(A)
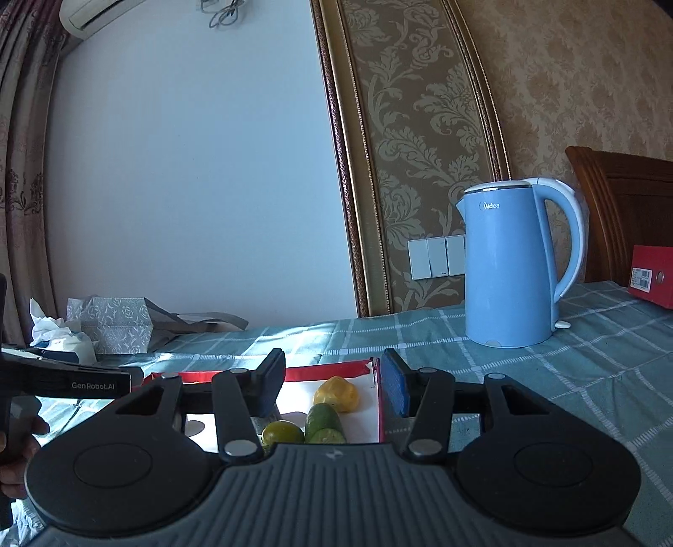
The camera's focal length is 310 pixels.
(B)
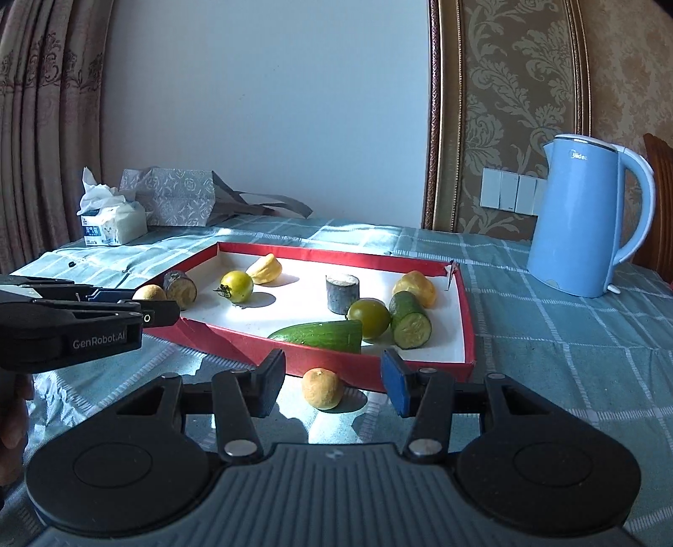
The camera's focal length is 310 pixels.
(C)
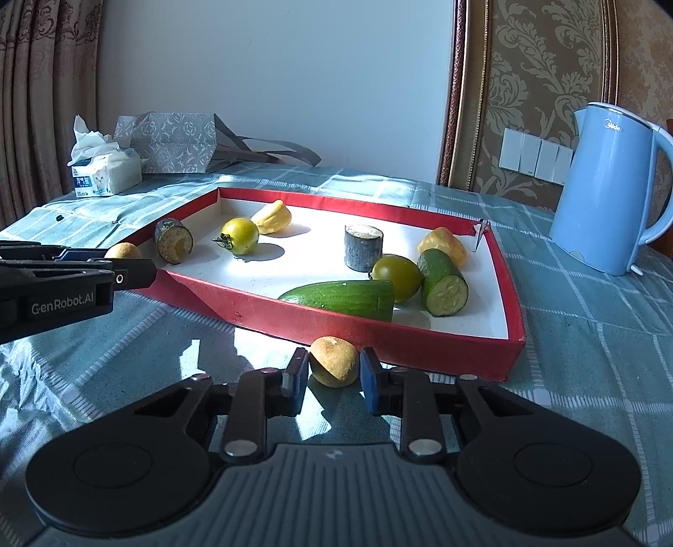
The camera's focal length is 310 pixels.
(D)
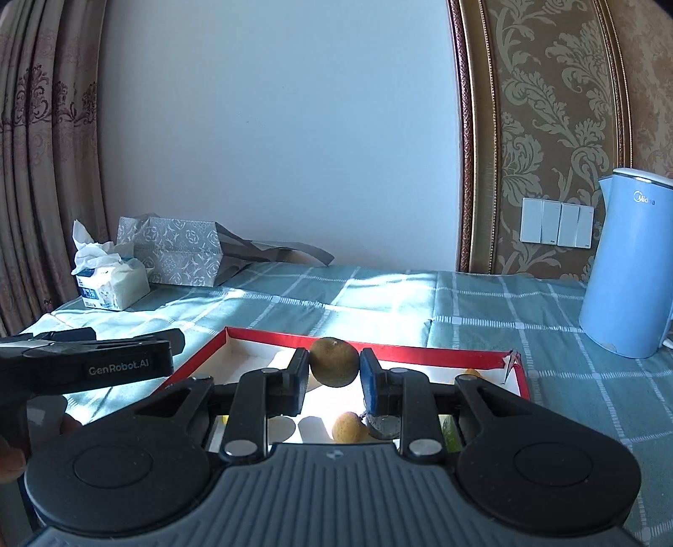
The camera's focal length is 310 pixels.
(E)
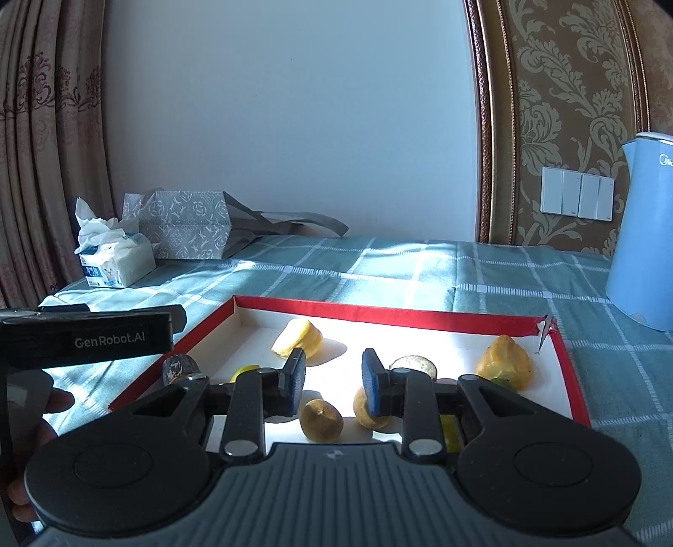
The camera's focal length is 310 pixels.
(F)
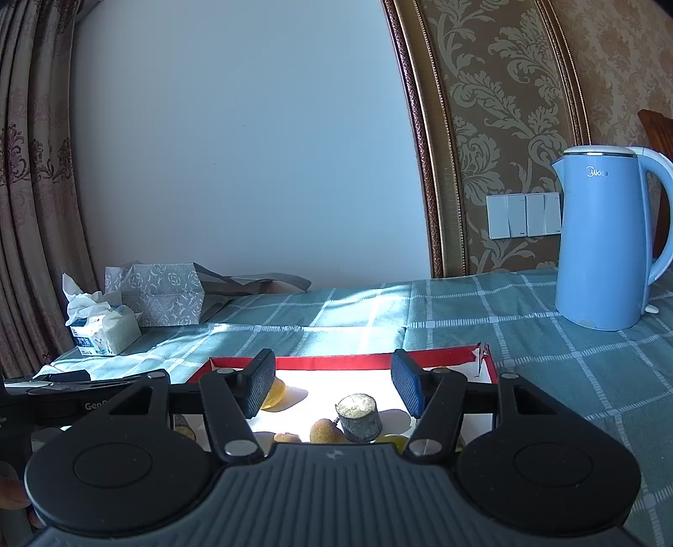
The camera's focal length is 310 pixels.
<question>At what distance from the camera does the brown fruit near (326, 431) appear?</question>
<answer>I'd estimate 22.6 centimetres.</answer>
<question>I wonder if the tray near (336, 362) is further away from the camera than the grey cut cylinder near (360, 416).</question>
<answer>Yes.</answer>
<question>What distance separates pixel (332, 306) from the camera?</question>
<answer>Maybe 54.0 centimetres.</answer>
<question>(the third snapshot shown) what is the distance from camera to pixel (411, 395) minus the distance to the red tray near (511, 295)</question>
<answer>Close to -11.6 centimetres.</answer>
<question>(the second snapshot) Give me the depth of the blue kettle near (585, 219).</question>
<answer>33.5 centimetres or so.</answer>
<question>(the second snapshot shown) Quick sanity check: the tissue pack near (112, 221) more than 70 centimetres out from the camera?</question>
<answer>No.</answer>
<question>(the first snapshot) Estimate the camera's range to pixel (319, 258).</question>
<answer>Approximately 78.5 centimetres.</answer>
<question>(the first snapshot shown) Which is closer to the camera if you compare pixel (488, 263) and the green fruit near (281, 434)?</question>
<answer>Pretty sure it's the green fruit near (281, 434).</answer>
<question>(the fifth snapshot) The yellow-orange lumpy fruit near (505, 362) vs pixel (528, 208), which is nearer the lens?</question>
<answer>The closer one is the yellow-orange lumpy fruit near (505, 362).</answer>
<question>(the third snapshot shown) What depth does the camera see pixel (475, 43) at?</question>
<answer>I'd estimate 45.8 centimetres.</answer>
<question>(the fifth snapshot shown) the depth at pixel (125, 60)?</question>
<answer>I'd say 75.1 centimetres.</answer>
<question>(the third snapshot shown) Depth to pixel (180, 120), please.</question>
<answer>50.1 centimetres, roughly.</answer>
